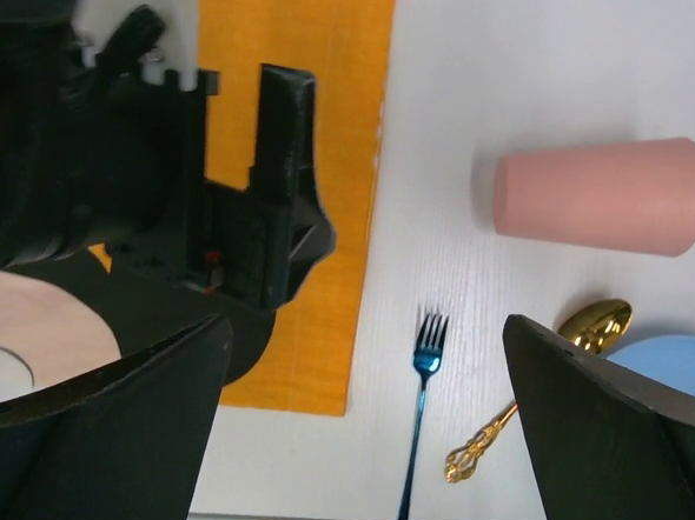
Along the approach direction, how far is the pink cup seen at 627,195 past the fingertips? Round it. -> About 15 cm.
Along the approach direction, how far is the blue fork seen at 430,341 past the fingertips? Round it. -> About 11 cm.
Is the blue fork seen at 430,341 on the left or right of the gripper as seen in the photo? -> Right.
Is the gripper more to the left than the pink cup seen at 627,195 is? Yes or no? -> Yes.
